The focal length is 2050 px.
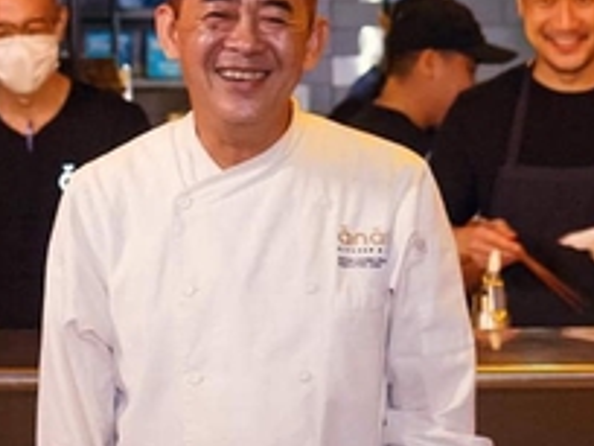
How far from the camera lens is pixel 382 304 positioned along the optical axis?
212 centimetres

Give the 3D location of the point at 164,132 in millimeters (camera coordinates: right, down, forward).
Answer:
(-141, -96, 2179)

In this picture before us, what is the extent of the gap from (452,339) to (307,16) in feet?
1.21

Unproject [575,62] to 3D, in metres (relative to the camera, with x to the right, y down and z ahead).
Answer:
(0.48, -0.28, 3.57)

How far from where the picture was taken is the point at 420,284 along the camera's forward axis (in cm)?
213

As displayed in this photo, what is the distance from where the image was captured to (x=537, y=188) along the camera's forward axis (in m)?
3.62

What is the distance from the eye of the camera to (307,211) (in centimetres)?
211

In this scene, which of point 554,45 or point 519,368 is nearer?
point 519,368

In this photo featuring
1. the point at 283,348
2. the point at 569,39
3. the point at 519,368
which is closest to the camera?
the point at 283,348

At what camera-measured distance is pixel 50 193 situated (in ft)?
12.7

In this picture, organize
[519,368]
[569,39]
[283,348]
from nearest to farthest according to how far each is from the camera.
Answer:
[283,348]
[519,368]
[569,39]

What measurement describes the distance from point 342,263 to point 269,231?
0.08m

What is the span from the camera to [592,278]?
360cm

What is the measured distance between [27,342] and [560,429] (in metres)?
0.75

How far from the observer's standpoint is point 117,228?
213cm

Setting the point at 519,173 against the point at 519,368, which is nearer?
the point at 519,368

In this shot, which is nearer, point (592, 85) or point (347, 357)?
point (347, 357)

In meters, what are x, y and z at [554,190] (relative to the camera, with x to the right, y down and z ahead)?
(0.45, -0.06, 3.61)

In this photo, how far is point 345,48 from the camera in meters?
8.90

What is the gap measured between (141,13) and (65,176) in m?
4.58

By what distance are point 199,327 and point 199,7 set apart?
324 millimetres

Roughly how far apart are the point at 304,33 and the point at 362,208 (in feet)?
0.62

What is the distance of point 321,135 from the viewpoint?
7.10 feet
